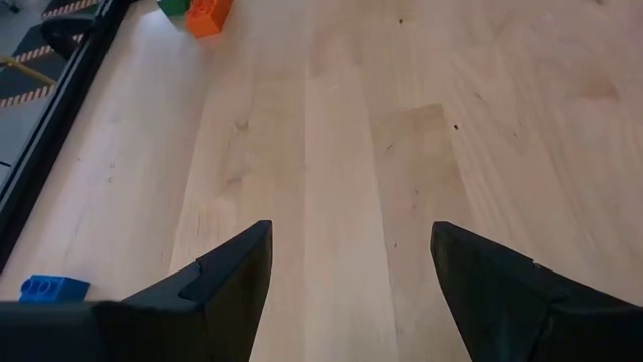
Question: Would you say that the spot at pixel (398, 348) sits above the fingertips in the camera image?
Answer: No.

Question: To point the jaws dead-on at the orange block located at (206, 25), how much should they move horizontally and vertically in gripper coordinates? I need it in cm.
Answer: It's 13.0 cm to the left and 9.4 cm up in the gripper's frame.

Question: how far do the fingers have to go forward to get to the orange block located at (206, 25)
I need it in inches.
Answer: 10.4 in along the approach axis.

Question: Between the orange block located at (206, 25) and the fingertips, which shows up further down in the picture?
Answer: The fingertips are further down in the picture.

